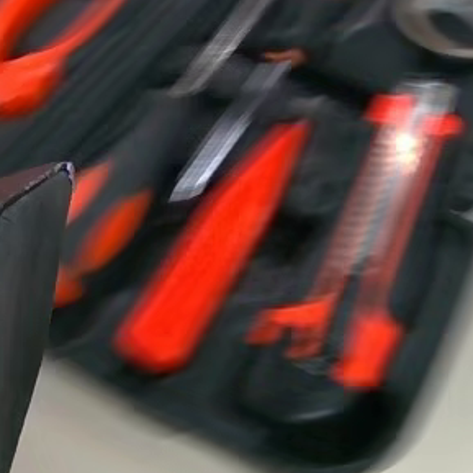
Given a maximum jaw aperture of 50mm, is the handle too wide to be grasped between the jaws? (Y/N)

N.

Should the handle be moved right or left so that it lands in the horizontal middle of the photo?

right

